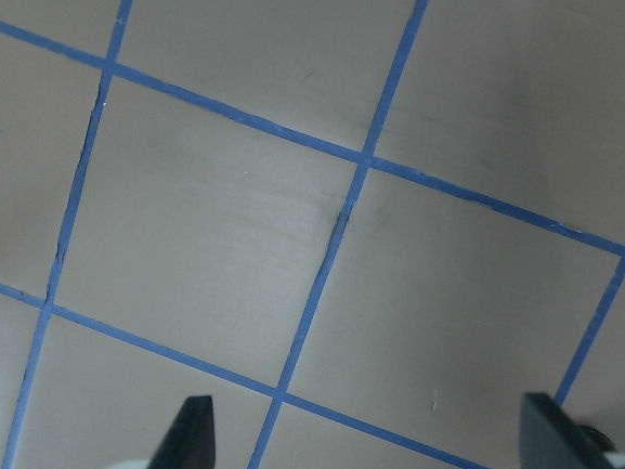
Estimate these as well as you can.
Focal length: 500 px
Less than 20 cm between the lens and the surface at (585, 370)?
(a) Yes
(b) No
b
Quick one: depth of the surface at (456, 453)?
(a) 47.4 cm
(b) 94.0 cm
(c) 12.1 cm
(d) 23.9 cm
a
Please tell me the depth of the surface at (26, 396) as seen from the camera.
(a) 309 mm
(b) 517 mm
b
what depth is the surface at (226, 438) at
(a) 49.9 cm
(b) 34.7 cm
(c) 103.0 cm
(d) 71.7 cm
a
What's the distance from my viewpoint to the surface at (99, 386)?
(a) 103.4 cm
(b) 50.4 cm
b
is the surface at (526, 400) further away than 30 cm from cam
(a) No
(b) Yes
a
